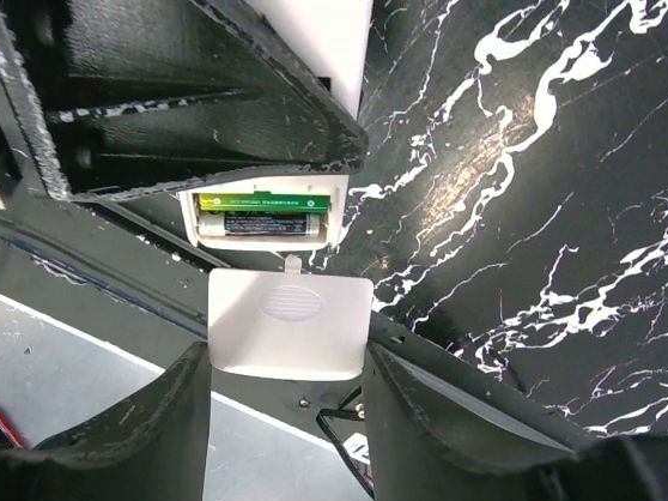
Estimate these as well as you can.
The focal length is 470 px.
the white compartment cover near (290, 323) aperture needed (m): 0.050
